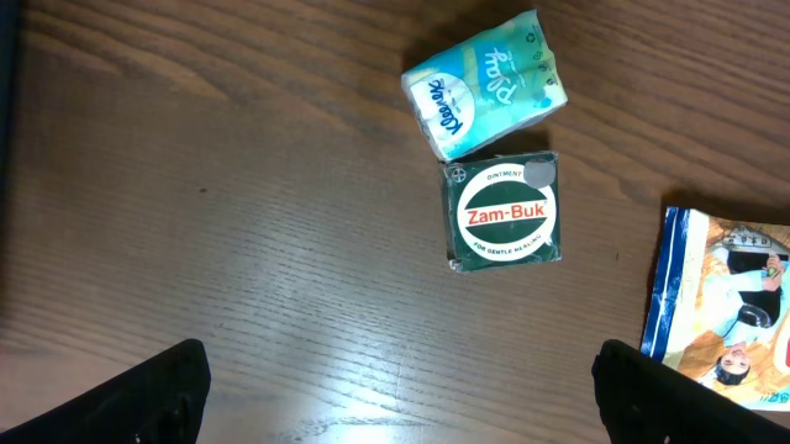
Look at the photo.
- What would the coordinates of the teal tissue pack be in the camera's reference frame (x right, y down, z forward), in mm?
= (43, -68, 202)
